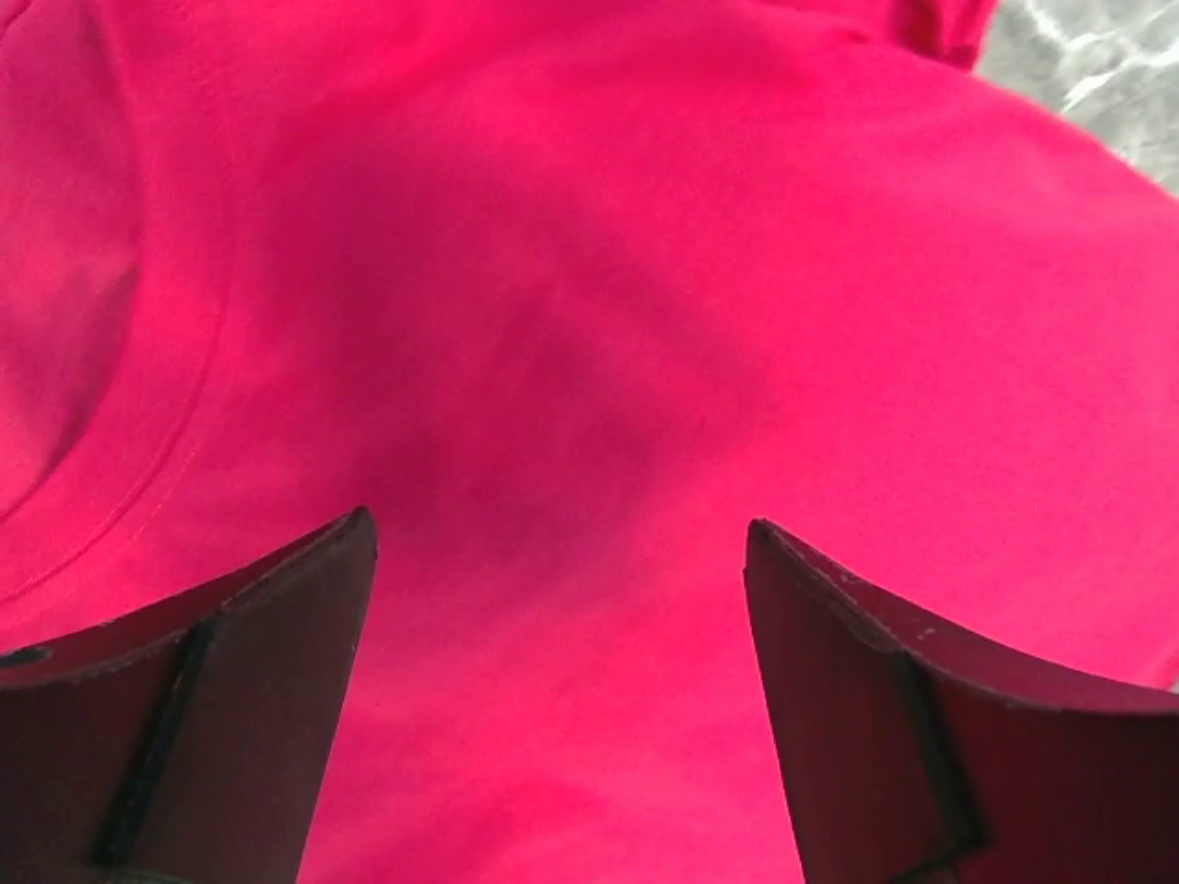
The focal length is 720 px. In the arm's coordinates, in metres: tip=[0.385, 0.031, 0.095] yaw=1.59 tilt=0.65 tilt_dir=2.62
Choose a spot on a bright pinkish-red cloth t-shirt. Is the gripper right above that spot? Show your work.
Bright pinkish-red cloth t-shirt: at (575, 286)
Going straight down, the gripper lands at: (480, 431)
Gap right in the image ≈ 0.029 m
Gap up in the image ≈ 0.040 m
Image right, in the arm's axes = (cos(yaw), sin(yaw)) = (cos(1.59), sin(1.59)) = (-0.019, 1.000)
Image up, in the arm's axes = (-sin(yaw), cos(yaw)) = (-1.000, -0.019)
Move = gap right × image right + gap up × image up = 0.029 × (-0.019, 1.000) + 0.040 × (-1.000, -0.019) = (-0.041, 0.028) m
New position = tip + move = (0.385, 0.031) + (-0.041, 0.028) = (0.344, 0.059) m
Length of the move = √((-0.041)² + 0.028²) = 0.050 m
Lined up (within 0.02 m)? 0.050 ≥ 0.02, so no
